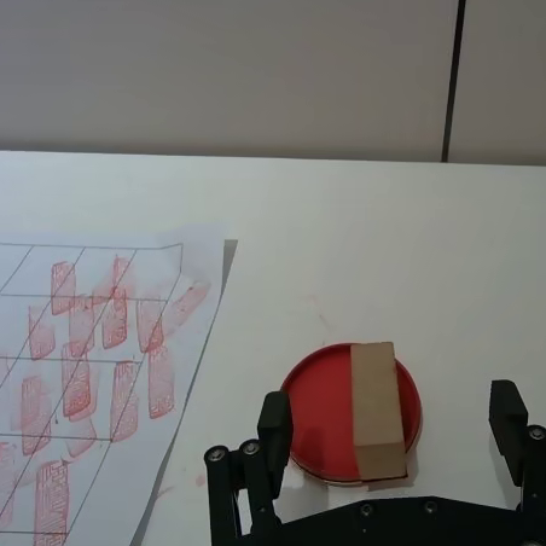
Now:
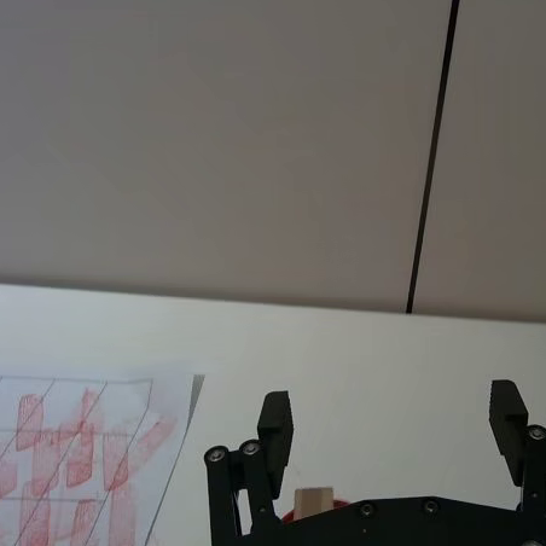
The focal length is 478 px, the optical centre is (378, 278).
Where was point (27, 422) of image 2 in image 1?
[60, 288]
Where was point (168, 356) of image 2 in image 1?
[198, 221]
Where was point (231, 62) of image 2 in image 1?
out of view
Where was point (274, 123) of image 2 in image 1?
out of view
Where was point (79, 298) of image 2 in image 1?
[103, 168]
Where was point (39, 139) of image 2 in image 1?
out of view
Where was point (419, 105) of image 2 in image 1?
out of view
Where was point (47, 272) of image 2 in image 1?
[70, 143]
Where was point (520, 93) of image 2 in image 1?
out of view
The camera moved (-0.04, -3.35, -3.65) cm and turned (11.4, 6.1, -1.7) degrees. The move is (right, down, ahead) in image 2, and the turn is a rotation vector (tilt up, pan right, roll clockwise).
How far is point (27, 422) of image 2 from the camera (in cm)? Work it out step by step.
Match in image 1: (60, 288)
Lens distortion: small
With the camera's turn undone = (60, 288) rotated by (-11.4, -6.1, 1.7) degrees = (-30, 378)
Parallax in x = -30 - 27 = -57 px
Pixels from centre = -30 - 378 = -408 px
Depth = (focal length * move right - pixels from centre * move ahead) / parallax = (478 * (-0.04) - (-408) * (-3.65)) / (-57) = (-19.12 - 1489.2) / (-57) = -1508.32 / (-57) = 26.5 cm
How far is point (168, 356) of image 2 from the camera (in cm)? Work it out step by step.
Match in image 1: (198, 221)
Lens distortion: small
With the camera's turn undone = (198, 221) rotated by (-11.4, -6.1, 1.7) degrees = (139, 310)
Parallax in y = 310 - 356 = -46 px
Pixels from centre = 310 - 278 = 32 px
Depth = (focal length * move down - pixels from centre * move ahead) / parallax = (478 * (-3.35) - 32 * (-3.65)) / (-46) = (-1601.3 - (-116.8)) / (-46) = -1484.5 / (-46) = 32.3 cm
